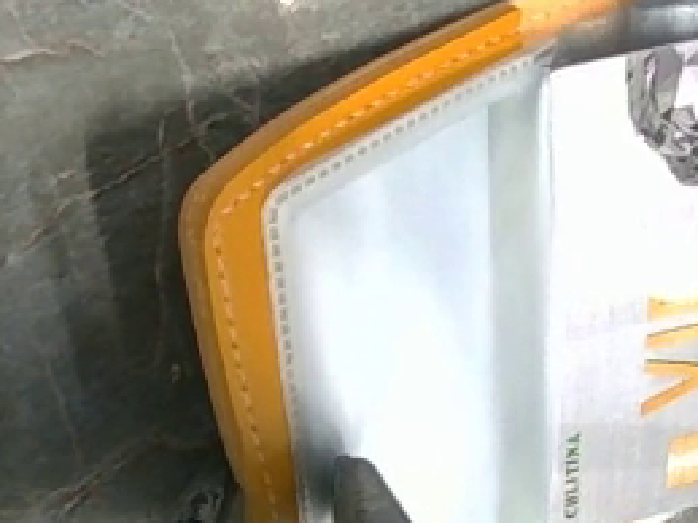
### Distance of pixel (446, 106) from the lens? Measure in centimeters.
Approx. 14.1cm

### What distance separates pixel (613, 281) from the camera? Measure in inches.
Approx. 6.7in

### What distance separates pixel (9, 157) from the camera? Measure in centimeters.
Approx. 11.4cm

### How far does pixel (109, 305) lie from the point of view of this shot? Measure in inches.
Approx. 5.0in

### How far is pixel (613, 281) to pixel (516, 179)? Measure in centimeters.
Approx. 2.8cm

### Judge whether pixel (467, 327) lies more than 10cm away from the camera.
Yep

